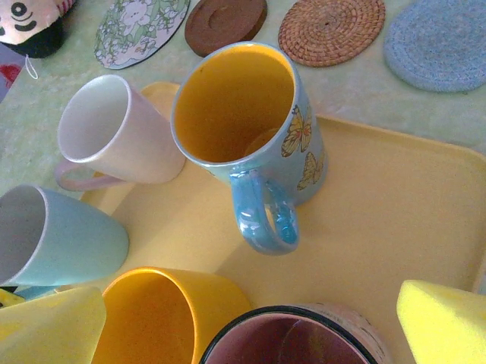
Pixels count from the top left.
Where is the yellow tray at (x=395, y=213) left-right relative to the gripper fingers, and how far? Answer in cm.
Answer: 11.3 centimetres right.
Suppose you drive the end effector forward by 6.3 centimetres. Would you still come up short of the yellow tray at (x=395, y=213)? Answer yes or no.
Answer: Yes.
